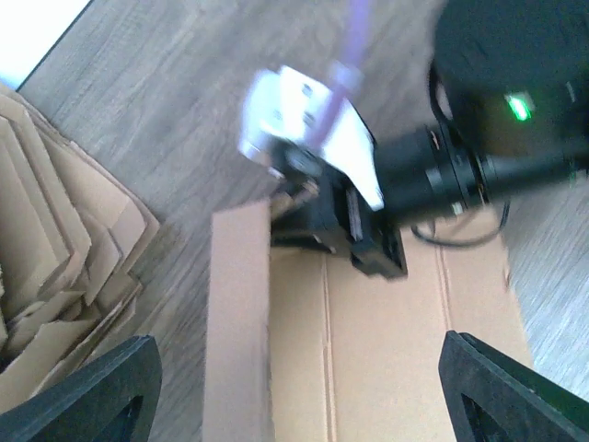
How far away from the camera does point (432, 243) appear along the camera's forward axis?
29.1cm

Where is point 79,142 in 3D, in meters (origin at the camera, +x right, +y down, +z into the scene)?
(-0.256, -0.096, 0.418)

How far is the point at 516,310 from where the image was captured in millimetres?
265

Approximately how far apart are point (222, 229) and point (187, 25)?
316mm

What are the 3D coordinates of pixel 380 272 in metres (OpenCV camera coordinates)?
(0.050, 0.029, 0.218)

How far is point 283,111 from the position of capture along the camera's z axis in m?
0.163

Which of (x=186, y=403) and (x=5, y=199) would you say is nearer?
(x=186, y=403)

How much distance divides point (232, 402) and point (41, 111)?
45.6 centimetres

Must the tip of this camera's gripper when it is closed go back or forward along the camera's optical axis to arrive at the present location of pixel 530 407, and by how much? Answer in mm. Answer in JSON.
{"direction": "back", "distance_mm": 36}

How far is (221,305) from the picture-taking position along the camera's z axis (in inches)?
8.27

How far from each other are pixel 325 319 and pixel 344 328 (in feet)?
0.057

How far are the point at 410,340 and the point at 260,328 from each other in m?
0.141

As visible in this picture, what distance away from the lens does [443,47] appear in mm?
123

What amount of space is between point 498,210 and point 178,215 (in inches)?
11.34

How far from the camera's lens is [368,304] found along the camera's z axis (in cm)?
29.1

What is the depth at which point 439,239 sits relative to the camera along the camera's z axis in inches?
11.42

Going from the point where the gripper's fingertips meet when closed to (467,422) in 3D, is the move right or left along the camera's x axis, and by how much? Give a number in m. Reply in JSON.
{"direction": "right", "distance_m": 0.038}

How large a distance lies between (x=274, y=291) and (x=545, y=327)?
0.680 feet

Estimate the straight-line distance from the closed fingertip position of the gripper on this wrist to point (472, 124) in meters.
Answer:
0.108

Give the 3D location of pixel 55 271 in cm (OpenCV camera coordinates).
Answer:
(-22.0, 4.2, 32.3)

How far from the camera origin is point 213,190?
0.356 meters

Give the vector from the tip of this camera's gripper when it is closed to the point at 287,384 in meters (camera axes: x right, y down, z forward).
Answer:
(-0.009, 0.095, 0.195)

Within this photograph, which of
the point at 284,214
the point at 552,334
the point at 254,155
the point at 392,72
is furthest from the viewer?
the point at 392,72

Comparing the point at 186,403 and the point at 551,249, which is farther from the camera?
the point at 186,403

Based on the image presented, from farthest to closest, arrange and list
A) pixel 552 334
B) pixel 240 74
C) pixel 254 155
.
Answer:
pixel 240 74 → pixel 552 334 → pixel 254 155

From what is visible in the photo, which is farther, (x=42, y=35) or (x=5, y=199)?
(x=42, y=35)

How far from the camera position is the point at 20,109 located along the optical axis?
399 millimetres
